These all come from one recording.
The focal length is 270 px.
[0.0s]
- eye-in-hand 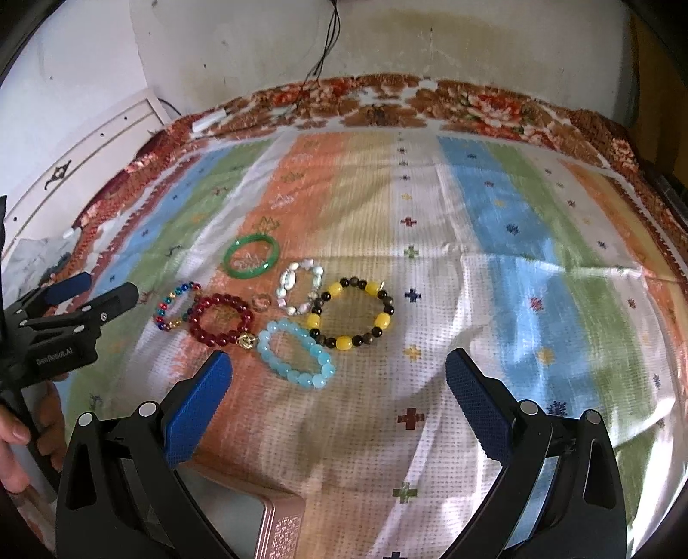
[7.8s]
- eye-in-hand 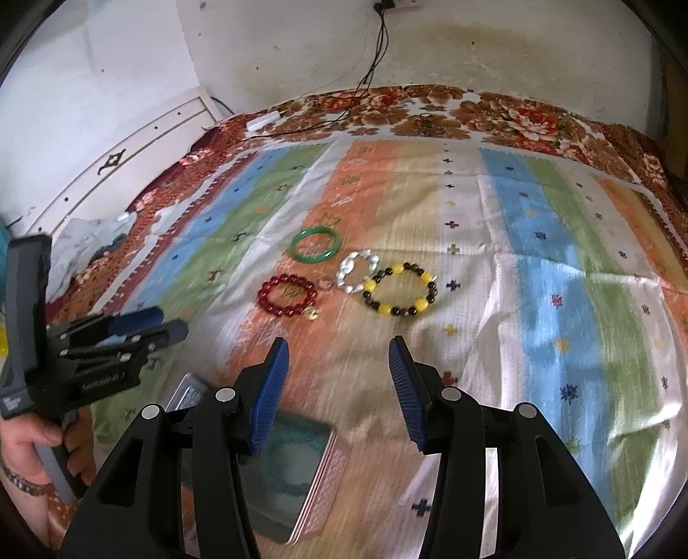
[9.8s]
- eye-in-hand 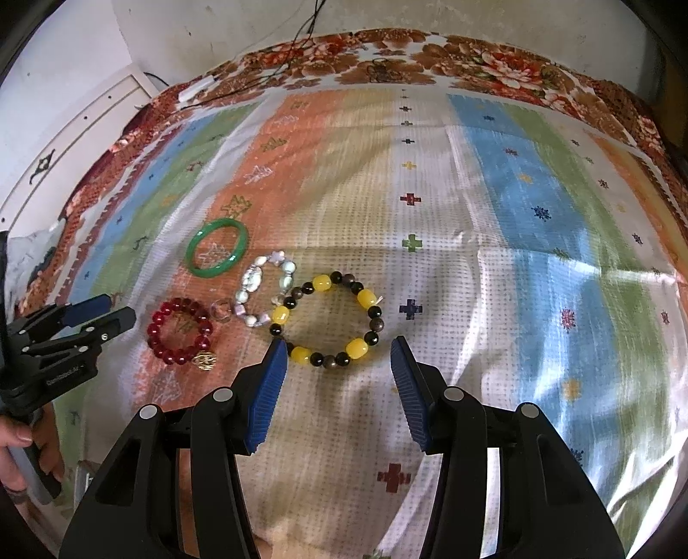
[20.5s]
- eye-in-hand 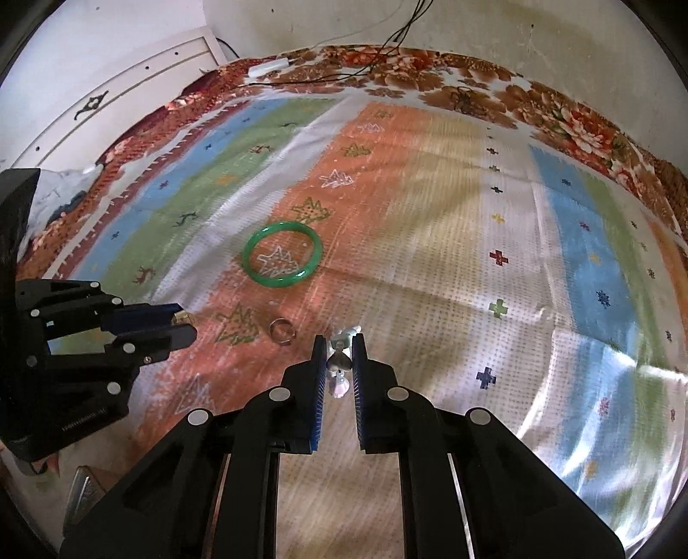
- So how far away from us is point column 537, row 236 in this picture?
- About 22.8 centimetres from the camera.
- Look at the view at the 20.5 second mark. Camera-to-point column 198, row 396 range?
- 16.4 centimetres or so.
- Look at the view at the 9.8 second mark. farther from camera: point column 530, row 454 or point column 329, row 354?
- That would be point column 329, row 354.
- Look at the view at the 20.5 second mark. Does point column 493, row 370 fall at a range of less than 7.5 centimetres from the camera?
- no
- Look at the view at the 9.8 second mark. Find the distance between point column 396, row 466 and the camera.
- About 13.0 centimetres from the camera.
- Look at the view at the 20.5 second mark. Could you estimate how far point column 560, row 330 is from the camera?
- 16.3 centimetres from the camera.
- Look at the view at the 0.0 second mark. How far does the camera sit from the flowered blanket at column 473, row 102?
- Looks like 59.8 centimetres.
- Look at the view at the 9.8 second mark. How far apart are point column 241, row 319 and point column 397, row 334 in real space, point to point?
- Around 12.4 centimetres, point to point.
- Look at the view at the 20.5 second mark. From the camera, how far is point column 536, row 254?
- Around 21.4 centimetres.
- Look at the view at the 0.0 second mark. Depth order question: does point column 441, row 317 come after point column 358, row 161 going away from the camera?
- no
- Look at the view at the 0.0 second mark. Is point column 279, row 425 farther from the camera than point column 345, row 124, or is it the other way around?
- Point column 345, row 124 is more distant.
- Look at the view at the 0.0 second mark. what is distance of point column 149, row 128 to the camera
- Its depth is about 79.4 centimetres.
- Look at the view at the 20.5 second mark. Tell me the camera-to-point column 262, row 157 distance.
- It's 33.9 centimetres away.
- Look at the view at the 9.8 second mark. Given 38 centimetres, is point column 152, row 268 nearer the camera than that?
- yes
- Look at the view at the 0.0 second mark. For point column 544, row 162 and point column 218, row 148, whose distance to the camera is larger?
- Point column 218, row 148, it's more distant.
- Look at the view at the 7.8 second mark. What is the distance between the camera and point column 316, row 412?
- Depth: 22.0 centimetres.
